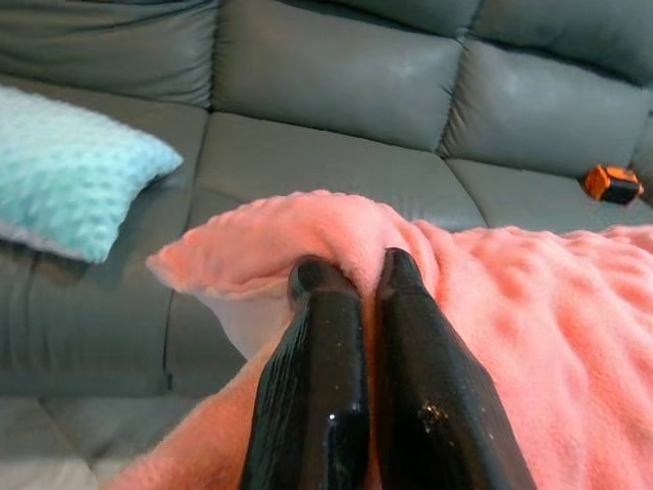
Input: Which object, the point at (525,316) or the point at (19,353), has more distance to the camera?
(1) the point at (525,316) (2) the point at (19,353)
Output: (2)
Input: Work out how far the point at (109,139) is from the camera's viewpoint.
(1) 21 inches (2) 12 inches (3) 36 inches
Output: (1)
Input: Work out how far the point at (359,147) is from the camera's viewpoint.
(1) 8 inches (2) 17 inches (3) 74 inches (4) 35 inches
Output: (4)
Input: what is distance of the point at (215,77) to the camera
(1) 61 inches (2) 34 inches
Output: (2)
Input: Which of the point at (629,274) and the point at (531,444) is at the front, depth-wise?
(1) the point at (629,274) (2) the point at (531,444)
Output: (2)
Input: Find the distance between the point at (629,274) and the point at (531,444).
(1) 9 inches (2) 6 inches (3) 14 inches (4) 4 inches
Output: (4)
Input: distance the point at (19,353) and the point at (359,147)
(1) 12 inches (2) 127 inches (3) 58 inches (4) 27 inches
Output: (4)
